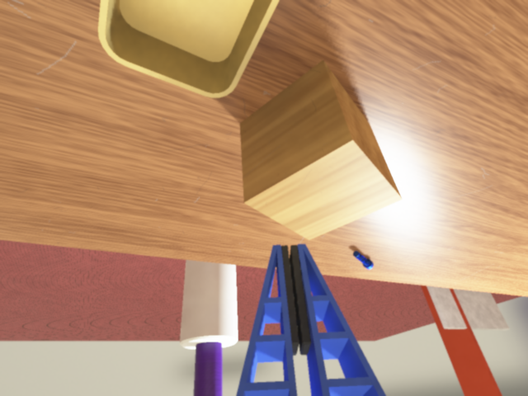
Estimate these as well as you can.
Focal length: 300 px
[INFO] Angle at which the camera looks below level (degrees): 36°
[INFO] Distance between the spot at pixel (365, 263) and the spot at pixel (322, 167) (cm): 21 centimeters
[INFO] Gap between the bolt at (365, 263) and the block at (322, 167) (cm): 13 centimeters
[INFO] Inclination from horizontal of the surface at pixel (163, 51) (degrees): 90°
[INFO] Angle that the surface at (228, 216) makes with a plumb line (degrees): 90°
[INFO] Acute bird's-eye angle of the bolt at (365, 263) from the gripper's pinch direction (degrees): 55°
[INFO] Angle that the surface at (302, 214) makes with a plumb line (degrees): 90°
